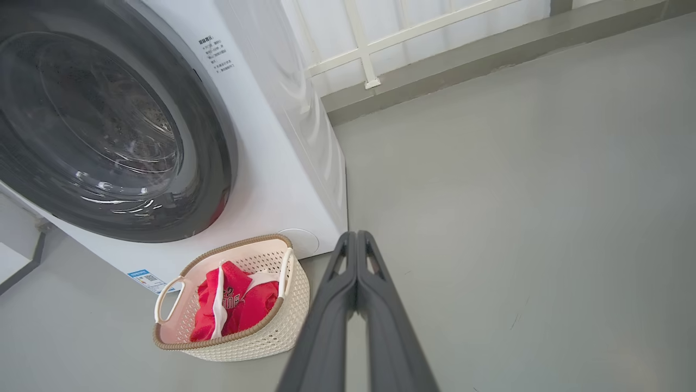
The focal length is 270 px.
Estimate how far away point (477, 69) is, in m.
1.138
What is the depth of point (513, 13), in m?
1.239
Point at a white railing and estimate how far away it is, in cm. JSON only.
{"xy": [414, 30], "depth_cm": 118.1}
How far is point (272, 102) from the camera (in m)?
0.447
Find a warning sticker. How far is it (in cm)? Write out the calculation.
Pixel: (141, 275)
Edges: (136, 271), (161, 289)
Size in pixels = √((161 - 136)² + (289 - 271)²) = 31 px
True size ≈ 8.4 cm
Distance = focal length · true size / size in pixels = 270 · 8.4 / 31 = 73.2 cm
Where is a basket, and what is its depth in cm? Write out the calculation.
Pixel: (257, 253)
Edges: (217, 248), (242, 360)
Size in pixels = √((242 - 217)² + (360 - 248)²) = 115 px
True size ≈ 26.4 cm
Distance = focal length · true size / size in pixels = 270 · 26.4 / 115 = 62.0 cm
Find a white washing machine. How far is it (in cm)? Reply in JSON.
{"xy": [126, 181], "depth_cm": 57.1}
